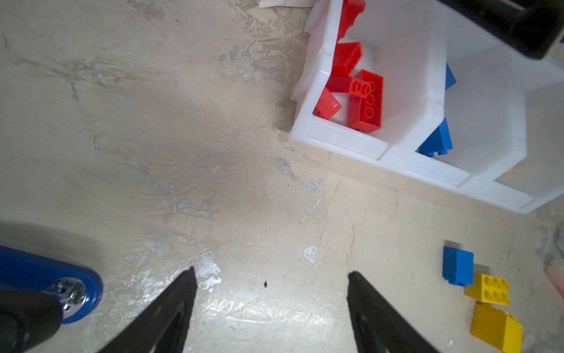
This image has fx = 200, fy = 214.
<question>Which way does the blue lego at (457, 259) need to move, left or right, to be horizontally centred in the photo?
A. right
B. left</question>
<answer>B</answer>
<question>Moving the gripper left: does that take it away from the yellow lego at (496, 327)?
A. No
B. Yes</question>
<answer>B</answer>
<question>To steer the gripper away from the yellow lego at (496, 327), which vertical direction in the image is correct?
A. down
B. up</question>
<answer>B</answer>
